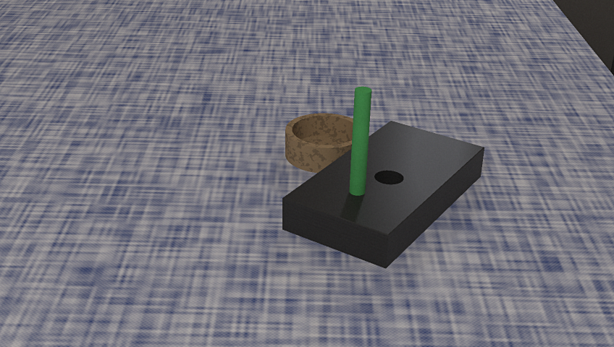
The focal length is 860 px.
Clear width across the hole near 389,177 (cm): 2
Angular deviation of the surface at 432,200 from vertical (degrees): 1
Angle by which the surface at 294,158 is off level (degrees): 90
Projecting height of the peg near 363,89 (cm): 6
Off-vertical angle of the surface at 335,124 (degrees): 0
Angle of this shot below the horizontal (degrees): 29
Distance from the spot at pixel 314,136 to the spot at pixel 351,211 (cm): 14
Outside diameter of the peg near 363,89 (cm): 1
